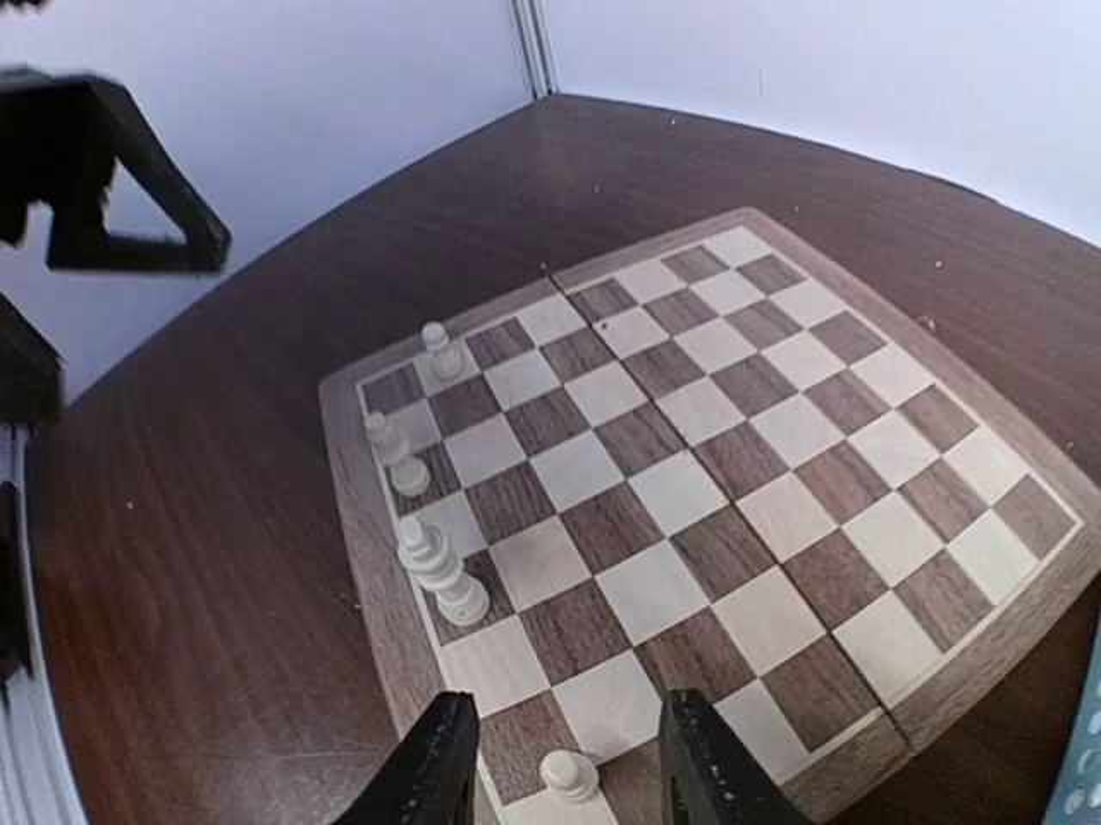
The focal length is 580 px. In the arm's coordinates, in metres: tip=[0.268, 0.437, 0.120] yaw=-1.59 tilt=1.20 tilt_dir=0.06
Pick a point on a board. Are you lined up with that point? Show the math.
Board: at (719, 480)
Where the gripper would land if lowered vertically: (620, 779)
Error right in the image ≈ 0.045 m
Error up in the image ≈ 0.106 m
Image right, in the arm's axes = (cos(yaw), sin(yaw)) = (cos(-1.59), sin(-1.59)) = (-0.019, -1.000)
Image up, in the arm's axes = (-sin(yaw), cos(yaw)) = (1.000, -0.019)
Move = error right × image right + error up × image up = 0.045 × (-0.019, -1.000) + 0.106 × (1.000, -0.019) = (0.105, -0.047) m
Goal = tip + move = (0.268, 0.437) + (0.105, -0.047) = (0.373, 0.390) m
Length of the move = √(0.105² + (-0.047)²) = 0.115 m
Lined up (within 0.02 m)? 0.115 ≥ 0.02, so no
